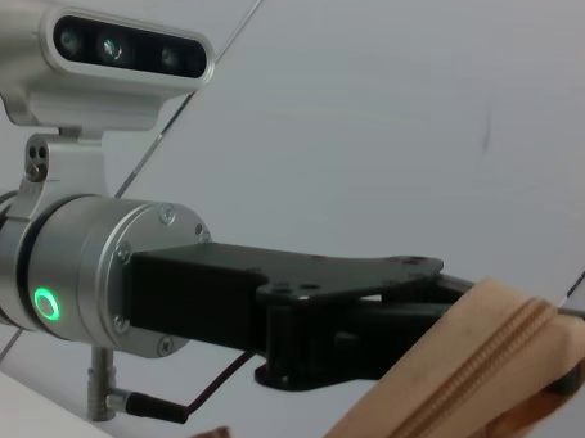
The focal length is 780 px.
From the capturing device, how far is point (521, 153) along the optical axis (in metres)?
0.72

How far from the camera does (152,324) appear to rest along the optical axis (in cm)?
27.2

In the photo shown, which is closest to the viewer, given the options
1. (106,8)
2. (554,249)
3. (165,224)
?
(165,224)

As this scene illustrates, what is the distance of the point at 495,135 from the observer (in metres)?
0.71

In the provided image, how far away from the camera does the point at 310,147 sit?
2.264ft

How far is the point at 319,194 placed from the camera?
70.2 cm

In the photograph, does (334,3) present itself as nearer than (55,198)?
No

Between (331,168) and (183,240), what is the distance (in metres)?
0.41

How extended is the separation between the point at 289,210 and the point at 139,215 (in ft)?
1.39

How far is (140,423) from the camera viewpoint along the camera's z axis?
2.389 feet

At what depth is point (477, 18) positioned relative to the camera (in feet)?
2.25

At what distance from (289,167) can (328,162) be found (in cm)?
3.5

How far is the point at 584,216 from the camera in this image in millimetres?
741

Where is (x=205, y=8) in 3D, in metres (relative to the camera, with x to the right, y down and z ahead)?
(-0.074, -0.178, 0.651)

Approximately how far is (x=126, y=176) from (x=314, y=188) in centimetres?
16.6

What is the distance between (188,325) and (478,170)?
1.655 feet

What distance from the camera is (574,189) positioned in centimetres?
73.3

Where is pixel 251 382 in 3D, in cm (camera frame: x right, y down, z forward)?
(-3.9, 15.3, 73.4)

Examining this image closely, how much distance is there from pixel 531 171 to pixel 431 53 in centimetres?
14.6

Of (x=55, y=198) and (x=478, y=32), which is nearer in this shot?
(x=55, y=198)

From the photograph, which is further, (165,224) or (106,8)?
(106,8)

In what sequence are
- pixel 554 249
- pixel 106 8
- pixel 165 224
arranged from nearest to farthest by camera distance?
1. pixel 165 224
2. pixel 106 8
3. pixel 554 249

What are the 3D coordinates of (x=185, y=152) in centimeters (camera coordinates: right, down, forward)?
(-9.3, -5.9, 67.6)
